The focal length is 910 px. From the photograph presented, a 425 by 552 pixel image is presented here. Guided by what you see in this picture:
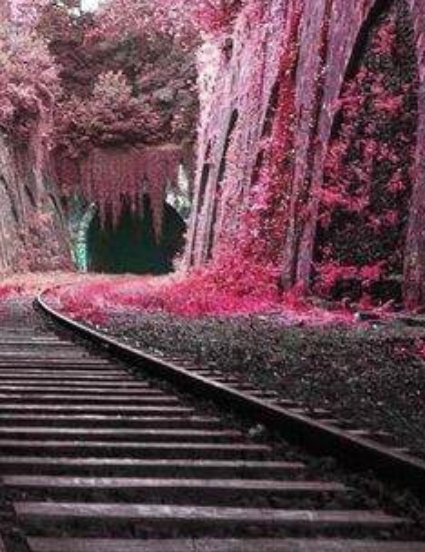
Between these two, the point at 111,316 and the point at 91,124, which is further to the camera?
the point at 91,124

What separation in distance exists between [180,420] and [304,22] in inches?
567

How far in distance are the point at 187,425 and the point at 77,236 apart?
133 ft

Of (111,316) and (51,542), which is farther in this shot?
(111,316)

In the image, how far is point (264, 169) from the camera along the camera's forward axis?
63.5 ft

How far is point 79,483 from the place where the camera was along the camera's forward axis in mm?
3941

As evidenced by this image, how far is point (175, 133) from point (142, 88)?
3021 millimetres

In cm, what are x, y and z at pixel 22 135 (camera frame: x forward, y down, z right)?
(3855, -604, -815)

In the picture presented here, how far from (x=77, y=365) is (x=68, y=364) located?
0.51ft

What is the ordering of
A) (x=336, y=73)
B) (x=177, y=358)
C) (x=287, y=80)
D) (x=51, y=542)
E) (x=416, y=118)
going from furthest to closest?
(x=287, y=80) > (x=336, y=73) > (x=416, y=118) > (x=177, y=358) > (x=51, y=542)

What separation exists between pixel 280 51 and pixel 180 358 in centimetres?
1291

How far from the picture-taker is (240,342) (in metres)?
9.97

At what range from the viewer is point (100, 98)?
41.6 m

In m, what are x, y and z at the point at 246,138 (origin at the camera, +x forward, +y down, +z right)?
(22.44, -3.38, 0.83)

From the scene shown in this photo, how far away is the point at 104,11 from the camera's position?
1673 inches

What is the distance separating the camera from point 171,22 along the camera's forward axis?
32.5m

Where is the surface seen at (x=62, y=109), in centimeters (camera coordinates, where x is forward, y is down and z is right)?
(4214, -779, -703)

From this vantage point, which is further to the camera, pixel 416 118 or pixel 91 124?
pixel 91 124

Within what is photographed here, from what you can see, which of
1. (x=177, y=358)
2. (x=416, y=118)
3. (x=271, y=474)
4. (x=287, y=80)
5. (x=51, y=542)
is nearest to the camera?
(x=51, y=542)

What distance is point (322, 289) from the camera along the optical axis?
14.9 meters

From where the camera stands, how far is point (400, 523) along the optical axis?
3.54 meters

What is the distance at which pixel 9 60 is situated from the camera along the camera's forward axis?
35.3m

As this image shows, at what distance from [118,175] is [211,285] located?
2310 cm
